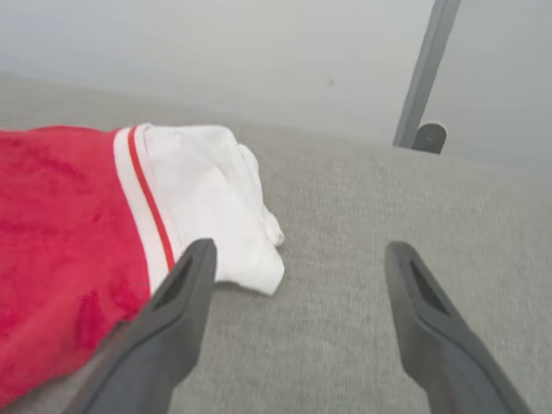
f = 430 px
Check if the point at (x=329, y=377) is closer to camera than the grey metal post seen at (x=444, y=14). Yes.
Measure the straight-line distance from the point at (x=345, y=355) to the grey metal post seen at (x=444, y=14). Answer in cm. 43.7 cm.
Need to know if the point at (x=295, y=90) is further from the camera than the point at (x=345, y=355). Yes.
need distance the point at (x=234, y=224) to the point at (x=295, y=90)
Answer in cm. 40.5 cm.
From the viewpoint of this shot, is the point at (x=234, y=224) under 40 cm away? Yes.
